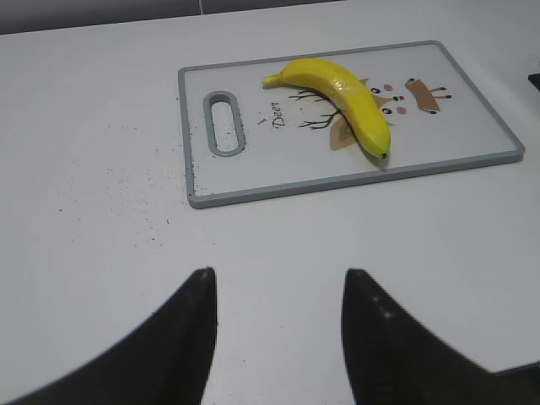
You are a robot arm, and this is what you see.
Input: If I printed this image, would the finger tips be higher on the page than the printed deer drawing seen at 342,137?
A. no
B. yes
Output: A
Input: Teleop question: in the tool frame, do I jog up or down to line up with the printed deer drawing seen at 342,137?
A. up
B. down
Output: B
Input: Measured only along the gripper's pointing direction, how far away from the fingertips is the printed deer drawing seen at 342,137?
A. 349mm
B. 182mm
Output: A
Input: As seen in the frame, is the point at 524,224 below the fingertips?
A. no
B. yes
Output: A
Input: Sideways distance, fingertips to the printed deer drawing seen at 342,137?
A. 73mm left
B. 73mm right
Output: B
